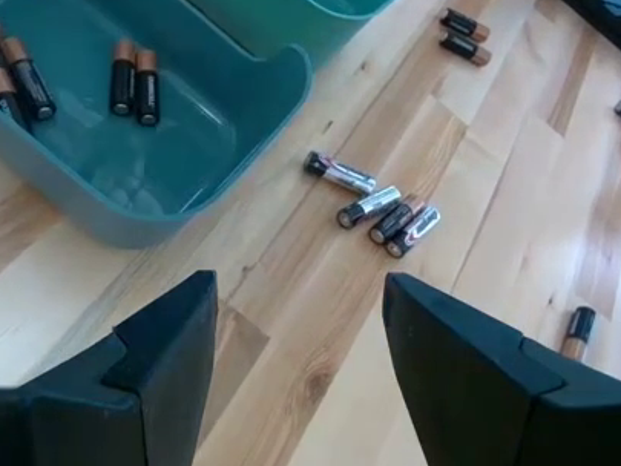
[request] Moving sideways at a steady speed, the teal bin at (126, 175) would exit the picture slowest by heading which way, left or right?
[reply] right
[request] Pushed sideways the short way to the frame's border, which border does the teal bin at (126, 175) hit, right or left?
[reply] left
